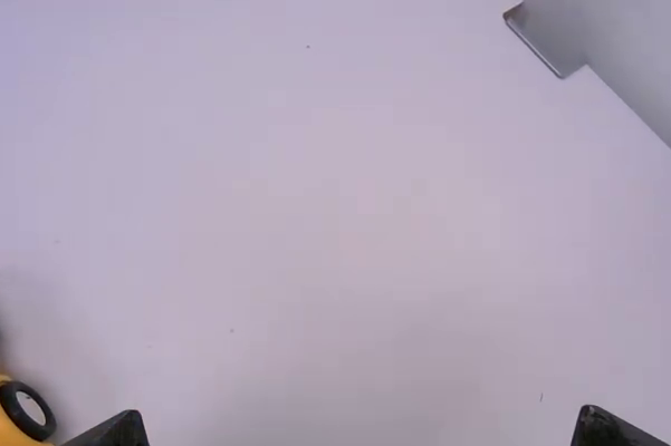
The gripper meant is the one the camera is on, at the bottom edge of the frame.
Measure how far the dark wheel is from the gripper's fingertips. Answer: Roughly 14.8 cm.
